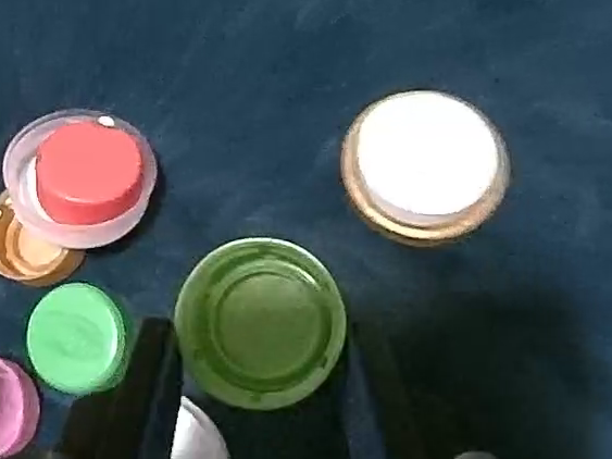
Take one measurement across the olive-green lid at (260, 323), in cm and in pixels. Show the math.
True size ≈ 3.2 cm
Opposite edges: (241, 238), (281, 409)
Size in the image = √((281 - 241)² + (409 - 238)²) = 176 px
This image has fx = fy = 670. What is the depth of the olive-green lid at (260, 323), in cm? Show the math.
Distance from the camera = focal length · true size / size in the image = 670 · 3.2 / 176 = 12.2 cm
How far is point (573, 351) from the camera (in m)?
0.144
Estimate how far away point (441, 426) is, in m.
0.091
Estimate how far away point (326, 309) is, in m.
0.117
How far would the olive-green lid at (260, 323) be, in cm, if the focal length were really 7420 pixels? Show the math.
Distance from the camera = focal length · true size / size in the image = 7420 · 3.2 / 176 = 134.9 cm
